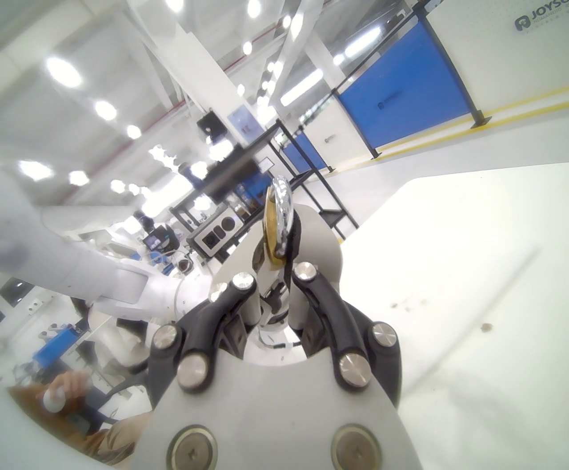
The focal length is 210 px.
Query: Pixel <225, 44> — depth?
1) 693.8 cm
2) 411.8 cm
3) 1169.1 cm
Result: 2
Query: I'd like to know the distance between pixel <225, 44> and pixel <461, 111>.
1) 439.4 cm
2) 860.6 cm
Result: 1
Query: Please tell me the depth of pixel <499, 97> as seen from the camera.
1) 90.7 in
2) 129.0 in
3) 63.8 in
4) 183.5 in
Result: 3
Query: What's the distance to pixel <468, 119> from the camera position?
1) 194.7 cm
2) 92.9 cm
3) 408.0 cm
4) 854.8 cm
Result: 1
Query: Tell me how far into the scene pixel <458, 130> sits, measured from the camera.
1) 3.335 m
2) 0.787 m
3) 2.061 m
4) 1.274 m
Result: 3
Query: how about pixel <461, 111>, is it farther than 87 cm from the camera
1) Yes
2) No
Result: 1
